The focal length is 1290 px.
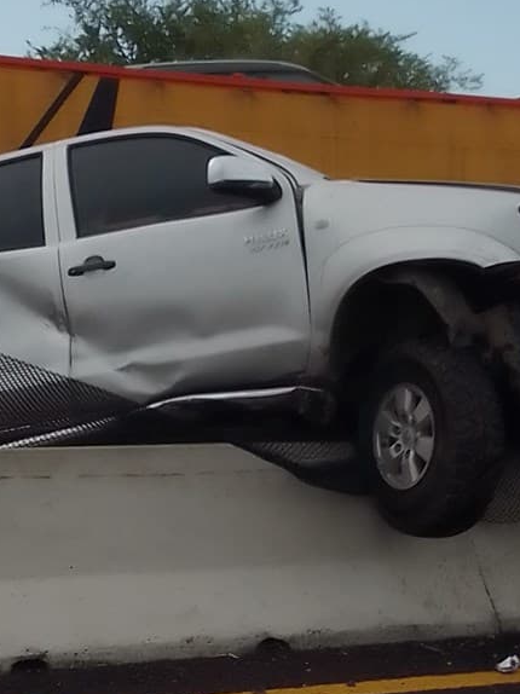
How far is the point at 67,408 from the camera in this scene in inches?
209

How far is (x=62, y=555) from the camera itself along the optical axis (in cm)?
458

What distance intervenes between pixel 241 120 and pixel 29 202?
3895 mm

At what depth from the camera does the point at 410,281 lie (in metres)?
4.93

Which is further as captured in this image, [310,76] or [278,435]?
[310,76]

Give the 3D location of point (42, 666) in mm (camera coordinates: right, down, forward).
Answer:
(-743, 1095, 4402)

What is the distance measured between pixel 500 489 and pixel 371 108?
5543 mm

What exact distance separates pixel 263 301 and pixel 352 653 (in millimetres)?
1552

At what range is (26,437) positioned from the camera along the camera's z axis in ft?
17.4

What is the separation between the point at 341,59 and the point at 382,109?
1289 inches

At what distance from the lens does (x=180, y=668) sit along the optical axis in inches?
176

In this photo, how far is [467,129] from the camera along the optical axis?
10.4 meters

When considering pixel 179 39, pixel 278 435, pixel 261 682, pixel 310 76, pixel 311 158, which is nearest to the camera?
pixel 261 682

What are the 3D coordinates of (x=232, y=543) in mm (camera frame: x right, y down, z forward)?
(-101, 727, 4776)

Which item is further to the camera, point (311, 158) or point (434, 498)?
point (311, 158)

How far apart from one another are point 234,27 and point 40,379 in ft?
122

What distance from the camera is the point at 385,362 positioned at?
5033 mm

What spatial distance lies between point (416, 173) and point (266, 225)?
498 cm

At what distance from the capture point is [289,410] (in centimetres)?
532

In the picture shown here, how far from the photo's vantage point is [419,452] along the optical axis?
470cm

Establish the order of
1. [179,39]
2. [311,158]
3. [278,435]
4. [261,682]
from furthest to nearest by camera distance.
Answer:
[179,39], [311,158], [278,435], [261,682]

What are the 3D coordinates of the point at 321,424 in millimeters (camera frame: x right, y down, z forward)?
(250, 319, 5299)

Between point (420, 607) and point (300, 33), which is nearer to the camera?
point (420, 607)
